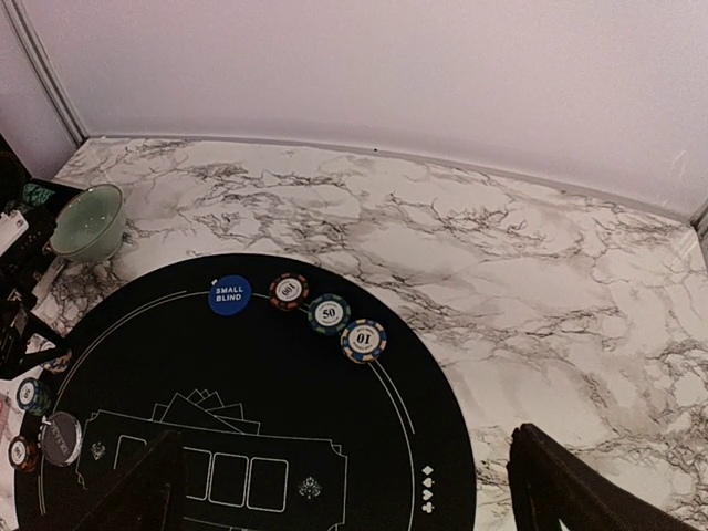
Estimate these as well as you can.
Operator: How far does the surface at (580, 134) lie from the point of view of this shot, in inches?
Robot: 16.2 inches
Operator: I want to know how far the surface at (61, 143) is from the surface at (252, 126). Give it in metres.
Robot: 0.489 metres
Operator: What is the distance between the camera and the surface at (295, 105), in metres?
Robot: 0.517 metres
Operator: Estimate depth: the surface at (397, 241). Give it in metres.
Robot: 0.425 metres
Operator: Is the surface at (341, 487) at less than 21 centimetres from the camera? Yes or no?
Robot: no
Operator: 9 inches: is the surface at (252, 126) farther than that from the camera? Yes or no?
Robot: yes
